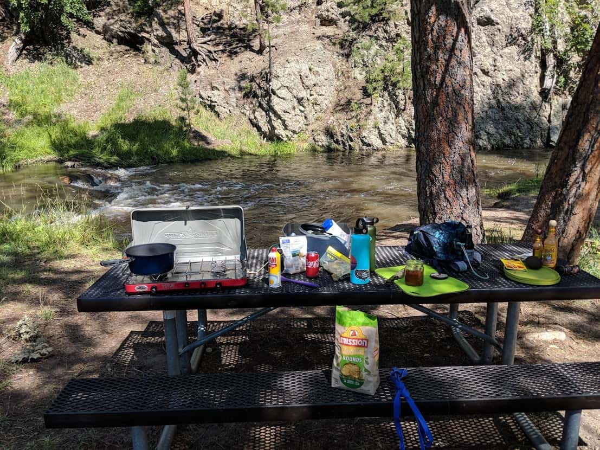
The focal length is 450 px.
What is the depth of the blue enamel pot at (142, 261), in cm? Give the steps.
Opposite edges: (100, 262), (174, 261)
Physical size ≈ 34.7 cm
Size in the image = √((174 - 100)² + (262 - 261)²) = 74 px
Depth = focal length × physical size / size in the image = 450 × 34.7 / 74 = 211.0 cm
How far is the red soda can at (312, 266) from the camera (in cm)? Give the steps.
Opposite edges: (313, 251), (312, 278)
Physical size ≈ 13.8 cm
Size in the image = √((313 - 312)² + (278 - 251)²) = 27 px
Depth = focal length × physical size / size in the image = 450 × 13.8 / 27 = 230.0 cm
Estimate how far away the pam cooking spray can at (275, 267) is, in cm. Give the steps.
Opposite edges: (274, 247), (274, 288)
Physical size ≈ 20.1 cm
Size in the image = 288 - 247 = 41 px
Depth = focal length × physical size / size in the image = 450 × 20.1 / 41 = 220.6 cm
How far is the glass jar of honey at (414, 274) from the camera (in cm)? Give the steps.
Opposite edges: (414, 259), (414, 286)
Physical size ≈ 13.3 cm
Size in the image = 286 - 259 = 27 px
Depth = focal length × physical size / size in the image = 450 × 13.3 / 27 = 221.7 cm
